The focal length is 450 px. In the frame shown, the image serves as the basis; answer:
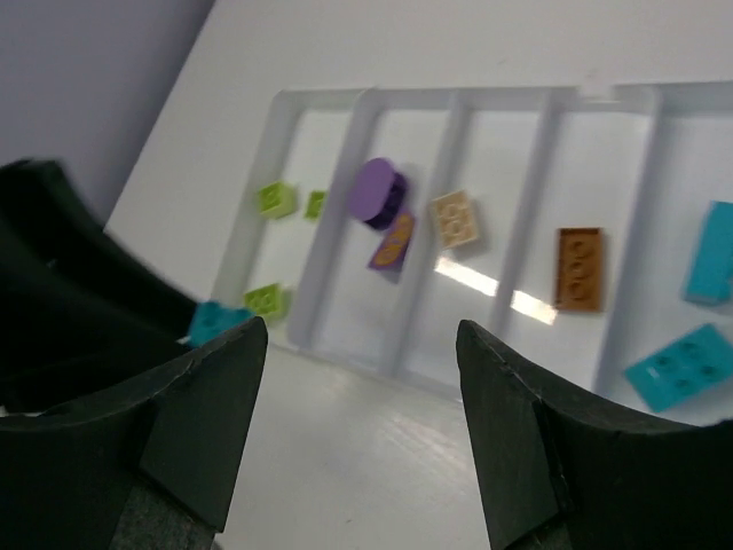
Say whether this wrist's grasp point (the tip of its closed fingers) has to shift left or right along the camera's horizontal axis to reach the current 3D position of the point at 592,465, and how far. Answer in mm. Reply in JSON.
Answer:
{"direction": "right", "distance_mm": 32}

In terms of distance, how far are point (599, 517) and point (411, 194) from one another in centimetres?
39.0

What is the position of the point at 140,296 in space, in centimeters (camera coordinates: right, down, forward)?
(-12.6, 1.3, 23.9)

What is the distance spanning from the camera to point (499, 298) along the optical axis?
0.365 m

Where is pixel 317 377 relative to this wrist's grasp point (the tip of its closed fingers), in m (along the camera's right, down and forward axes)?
(-0.051, 0.084, 0.292)

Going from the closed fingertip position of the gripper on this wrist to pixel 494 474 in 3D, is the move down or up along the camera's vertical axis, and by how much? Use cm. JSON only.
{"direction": "down", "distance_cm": 2.7}

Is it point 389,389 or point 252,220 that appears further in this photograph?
point 252,220

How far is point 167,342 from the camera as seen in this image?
21.6cm

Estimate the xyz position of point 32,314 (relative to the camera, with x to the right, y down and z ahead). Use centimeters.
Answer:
(-14.8, 1.8, 19.2)

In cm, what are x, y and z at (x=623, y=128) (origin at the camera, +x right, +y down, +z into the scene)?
(19.6, -11.4, 35.3)

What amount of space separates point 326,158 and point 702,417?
1.324 ft

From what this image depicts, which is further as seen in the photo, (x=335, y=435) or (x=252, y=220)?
(x=252, y=220)

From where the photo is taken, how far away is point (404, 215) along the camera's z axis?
15.46 inches

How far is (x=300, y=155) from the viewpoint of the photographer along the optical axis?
518mm

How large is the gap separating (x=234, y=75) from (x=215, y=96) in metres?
0.040

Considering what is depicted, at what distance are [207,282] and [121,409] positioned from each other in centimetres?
49.9

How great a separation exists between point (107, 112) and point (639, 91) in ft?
2.271

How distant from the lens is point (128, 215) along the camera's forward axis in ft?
2.166

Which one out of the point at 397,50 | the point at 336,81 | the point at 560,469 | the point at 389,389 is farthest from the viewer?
the point at 336,81

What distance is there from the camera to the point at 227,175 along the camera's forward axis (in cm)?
57.4

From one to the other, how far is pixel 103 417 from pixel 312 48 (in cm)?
57.3

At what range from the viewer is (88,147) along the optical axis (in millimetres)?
663

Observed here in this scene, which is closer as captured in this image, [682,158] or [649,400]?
[649,400]

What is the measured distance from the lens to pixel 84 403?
3.15 inches

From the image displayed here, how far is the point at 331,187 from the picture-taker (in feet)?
1.446

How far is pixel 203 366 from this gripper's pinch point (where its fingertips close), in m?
0.059

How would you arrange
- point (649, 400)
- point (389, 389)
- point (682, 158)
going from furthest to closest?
point (389, 389) → point (682, 158) → point (649, 400)
